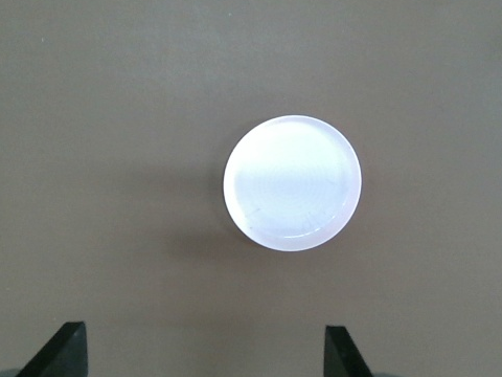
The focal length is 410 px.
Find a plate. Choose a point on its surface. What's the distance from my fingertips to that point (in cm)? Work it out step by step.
Where the fingertips would meet: at (209, 334), depth ≈ 16.4 cm
Plate: at (292, 174), depth ≈ 55.4 cm
Forward = object depth − fingertip depth = 55.4 − 16.4 = 39.0 cm
Right of the fingertips ≈ 8.8 cm
Down from the fingertips ≈ -7.7 cm
Total distance = √(forward² + right² + down²) = √(39.0² + 8.8² + (-7.7)²) = 40.7 cm
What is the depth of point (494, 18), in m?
0.525
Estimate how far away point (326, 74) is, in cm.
53.3
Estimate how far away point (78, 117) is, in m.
0.533
